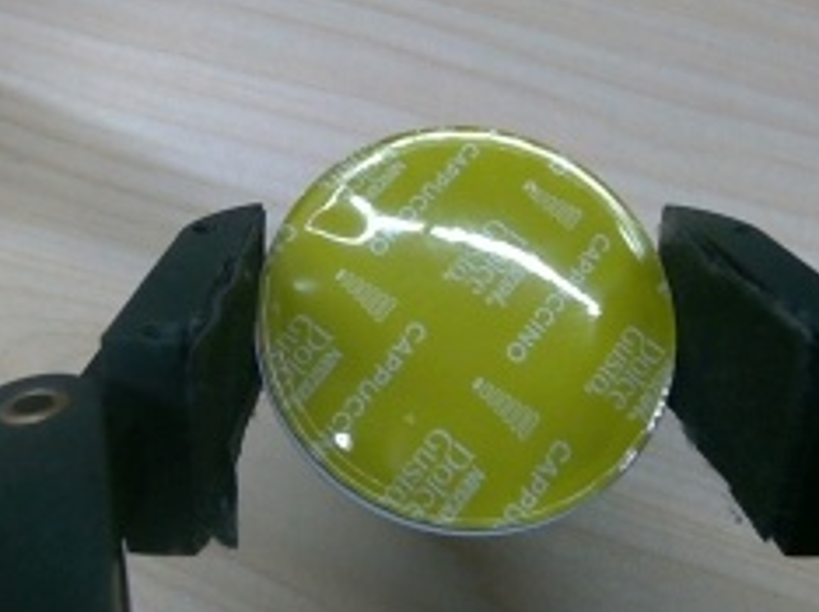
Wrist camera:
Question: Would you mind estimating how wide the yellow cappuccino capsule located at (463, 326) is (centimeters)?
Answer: 4.6 cm

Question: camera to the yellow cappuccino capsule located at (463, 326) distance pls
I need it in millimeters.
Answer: 83 mm

